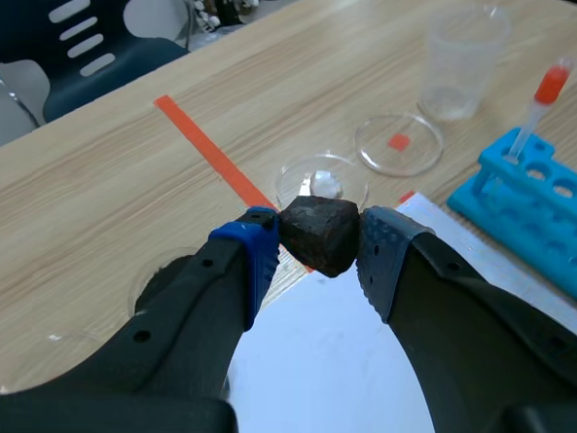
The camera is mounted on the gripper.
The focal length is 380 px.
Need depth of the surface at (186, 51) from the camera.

I'd estimate 1105 mm.

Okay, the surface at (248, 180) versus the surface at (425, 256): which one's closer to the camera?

Going with the surface at (425, 256).

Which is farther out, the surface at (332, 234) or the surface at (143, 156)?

The surface at (143, 156), by depth.

